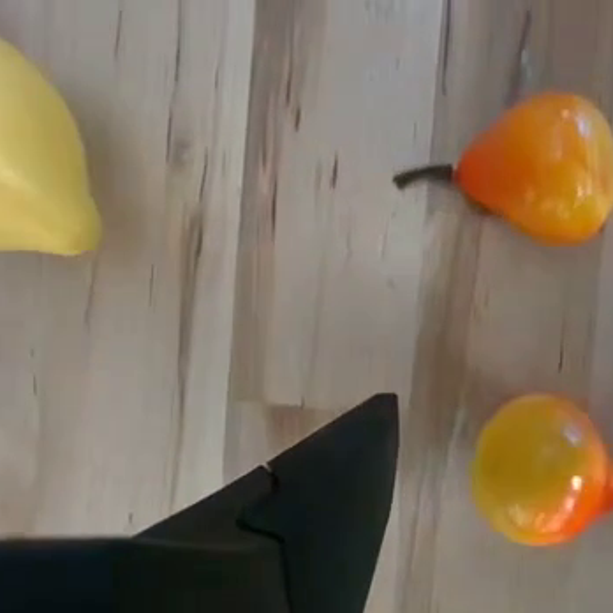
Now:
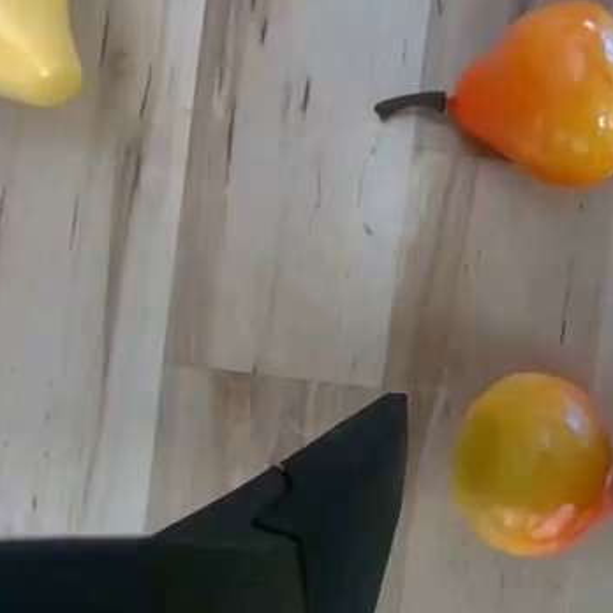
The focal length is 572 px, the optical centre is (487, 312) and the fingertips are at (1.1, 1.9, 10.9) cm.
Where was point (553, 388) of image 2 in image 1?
[554, 407]
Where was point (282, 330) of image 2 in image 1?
[324, 368]
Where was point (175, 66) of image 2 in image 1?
[226, 151]
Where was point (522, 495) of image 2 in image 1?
[530, 497]
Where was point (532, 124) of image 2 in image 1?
[523, 195]
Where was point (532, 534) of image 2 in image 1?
[541, 530]
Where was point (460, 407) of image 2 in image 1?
[476, 425]
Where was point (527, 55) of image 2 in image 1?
[516, 139]
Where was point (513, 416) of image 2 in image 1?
[521, 431]
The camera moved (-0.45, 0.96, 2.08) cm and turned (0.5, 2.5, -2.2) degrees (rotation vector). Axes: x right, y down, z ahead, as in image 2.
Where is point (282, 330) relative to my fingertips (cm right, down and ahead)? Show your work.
Same point in image 1: (324, 368)
Lens distortion: small
With the camera's turn undone = (324, 368) rotated by (-0.5, -2.5, 2.2) degrees = (294, 367)
Disparity in y = 367 − 330 = 37 px
Pixels from centre = 367 − 312 = 55 px
Depth = (focal length × move down − pixels from centre × move ahead) ÷ disparity = (572 × 0.96 − 55 × 2.08) ÷ 37 = (549.12 − 114.4) ÷ 37 = 434.72 ÷ 37 = 11.7 cm
Right of the camera = (x − centre x) × depth ÷ focal length = (282 − 487) × 11.7 ÷ 572 = -4.2 cm
Down from the camera = (y − centre y) × depth ÷ focal length = (330 − 312) × 11.7 ÷ 572 = 0.4 cm
From the fingertips = (right, down, depth) − fingertips = (-4.2, 0.4, 11.7) − (1.1, 1.9, 10.9) = (-5.3, -1.5, 0.8) cm
Between the fingers? no
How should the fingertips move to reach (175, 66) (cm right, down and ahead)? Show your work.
Same point in image 1: (226, 151)
Lens distortion: small
With the camera's turn undone = (226, 151) rotated by (-0.5, -2.5, 2.2) degrees = (202, 142)
Disparity in y = 142 − 66 = 76 px
Pixels from centre = 142 − 312 = -170 px
Depth = (focal length × move down − pixels from centre × move ahead) ÷ disparity = (572 × 0.96 − (-170) × 2.08) ÷ 76 = (549.12 − (-353.6)) ÷ 76 = 902.72 ÷ 76 = 11.9 cm
Right of the camera = (x − centre x) × depth ÷ focal length = (175 − 487) × 11.9 ÷ 572 = -6.5 cm
Down from the camera = (y − centre y) × depth ÷ focal length = (66 − 312) × 11.9 ÷ 572 = -5.1 cm
From the fingertips = (right, down, depth) − fingertips = (-6.5, -5.1, 11.9) − (1.1, 1.9, 10.9) = (-7.6, -7.0, 1.0) cm
Between the fingers? no
